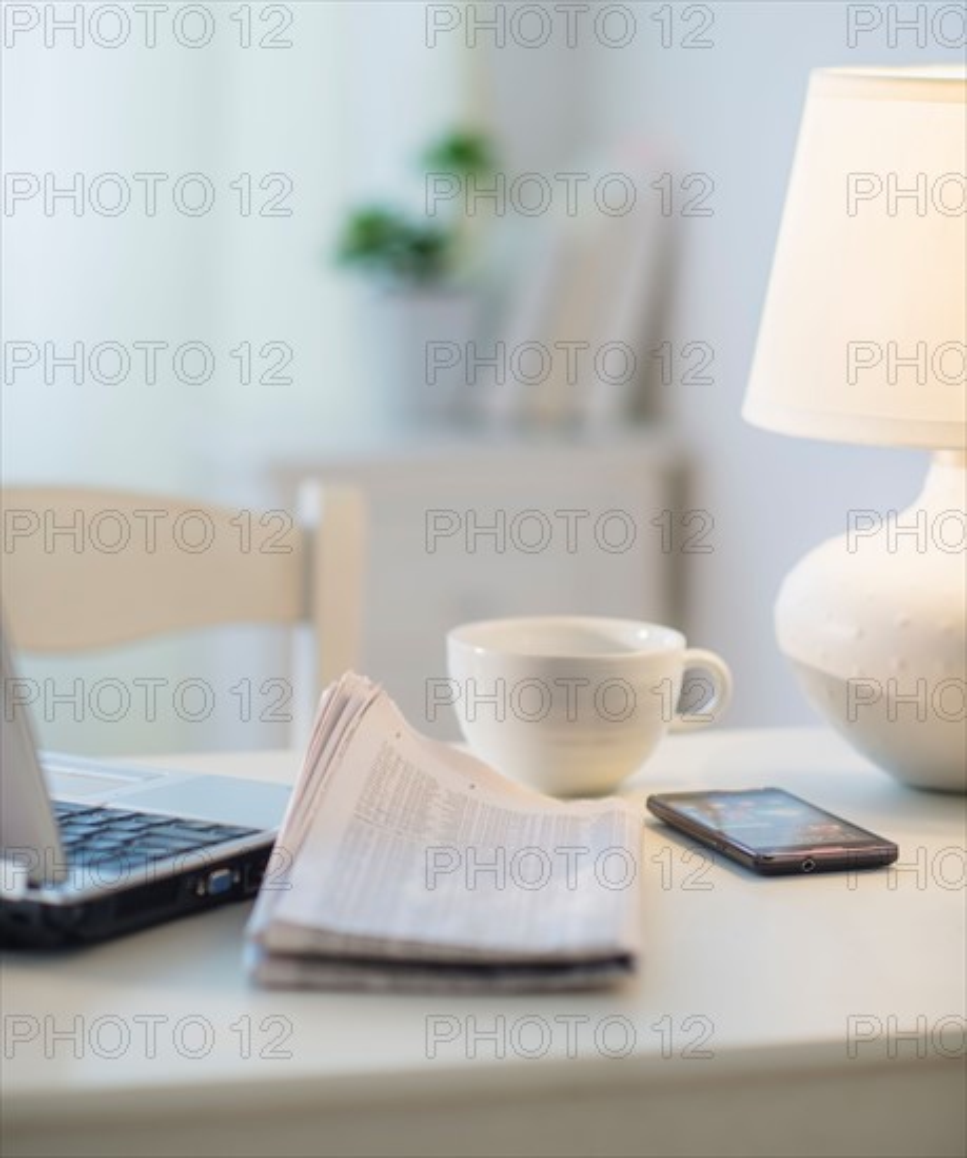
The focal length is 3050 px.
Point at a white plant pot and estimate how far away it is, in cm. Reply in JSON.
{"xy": [420, 354], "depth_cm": 301.5}
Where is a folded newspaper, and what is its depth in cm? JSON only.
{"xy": [439, 868], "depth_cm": 142.0}
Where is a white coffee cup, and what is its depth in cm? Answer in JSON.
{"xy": [578, 695], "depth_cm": 162.4}
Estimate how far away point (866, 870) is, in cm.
152.6
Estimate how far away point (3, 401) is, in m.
2.871
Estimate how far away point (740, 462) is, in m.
2.683
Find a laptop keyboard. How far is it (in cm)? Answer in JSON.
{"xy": [133, 834], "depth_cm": 146.9}
